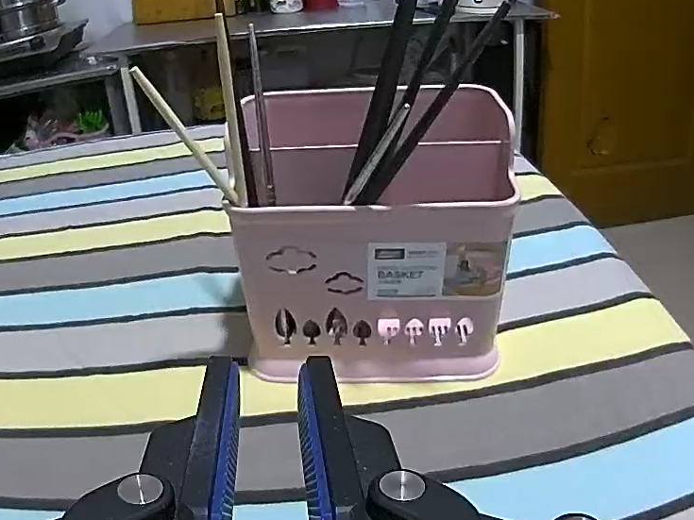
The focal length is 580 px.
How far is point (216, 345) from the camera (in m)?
0.35
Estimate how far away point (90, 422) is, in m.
0.31
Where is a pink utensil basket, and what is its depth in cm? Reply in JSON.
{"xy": [390, 289], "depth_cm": 28.6}
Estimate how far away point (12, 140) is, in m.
1.49
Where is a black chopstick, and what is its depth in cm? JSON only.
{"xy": [396, 161], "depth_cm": 27.0}
